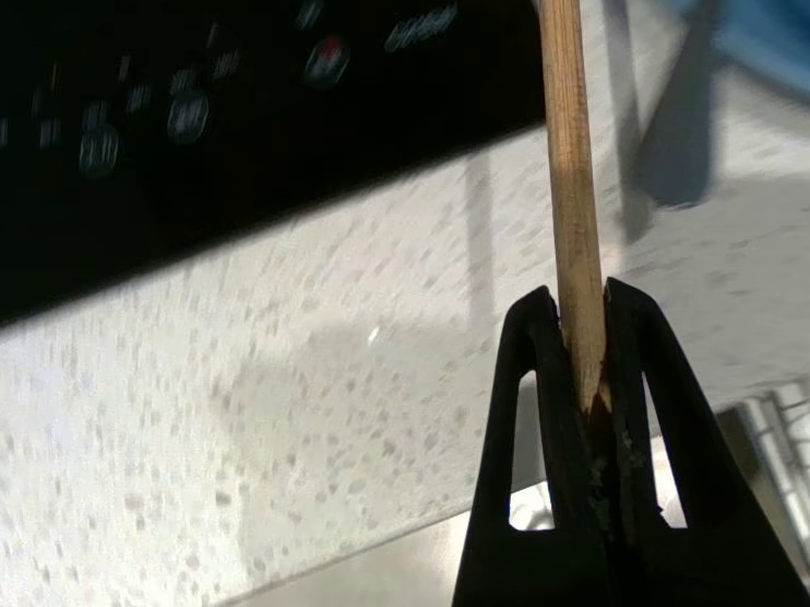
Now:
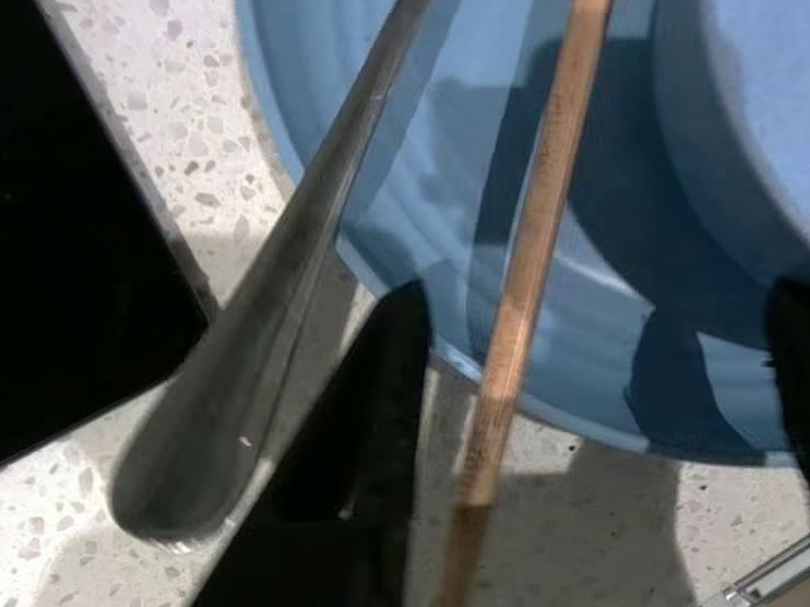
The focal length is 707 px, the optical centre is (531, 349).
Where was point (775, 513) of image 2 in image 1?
out of view
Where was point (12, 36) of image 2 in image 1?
out of view
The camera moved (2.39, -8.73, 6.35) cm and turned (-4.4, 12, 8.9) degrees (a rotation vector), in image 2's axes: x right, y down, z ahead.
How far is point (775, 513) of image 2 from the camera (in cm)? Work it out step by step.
Match in image 1: out of view, so can't triangulate
Depth ≈ 15.7 cm
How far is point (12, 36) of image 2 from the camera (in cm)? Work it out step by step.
Match in image 1: out of view, so can't triangulate
Depth ≈ 14.5 cm
